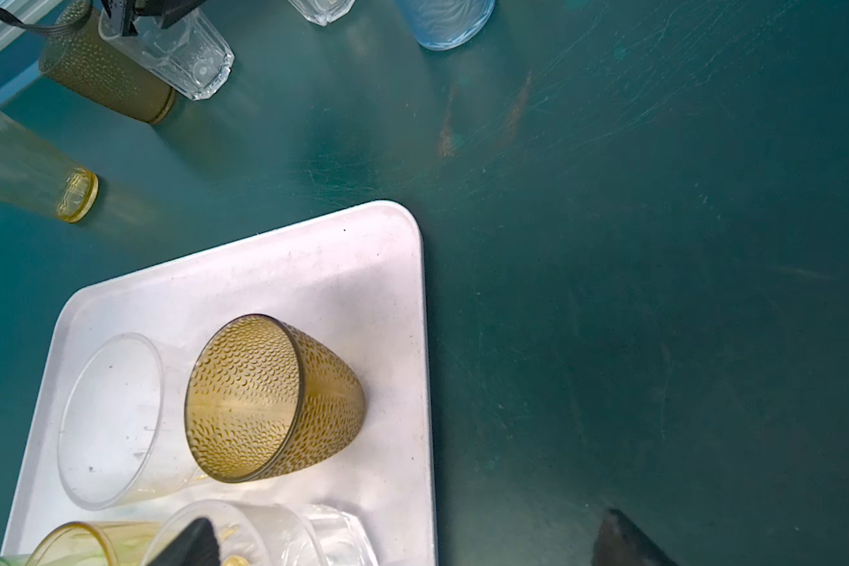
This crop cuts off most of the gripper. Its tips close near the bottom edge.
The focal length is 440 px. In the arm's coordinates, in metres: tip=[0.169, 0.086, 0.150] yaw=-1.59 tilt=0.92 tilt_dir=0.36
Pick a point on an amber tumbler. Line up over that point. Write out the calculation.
Amber tumbler: at (273, 394)
Where the gripper would land: (519, 496)
Error right in the picture ≈ -0.139 m
Error up in the picture ≈ 0.052 m
Picture right, in the arm's axes = (cos(yaw), sin(yaw)) = (cos(-1.59), sin(-1.59)) = (-0.019, -1.000)
Picture up, in the arm's axes = (-sin(yaw), cos(yaw)) = (1.000, -0.019)
Move = error right × picture right + error up × picture up = -0.139 × (-0.019, -1.000) + 0.052 × (1.000, -0.019) = (0.055, 0.138) m
New position = tip + move = (0.169, 0.086) + (0.055, 0.138) = (0.224, 0.224) m
Length of the move = √(0.055² + 0.138²) = 0.149 m
Lined up before the move (within 0.02 m)? 0.149 ≥ 0.02, so no
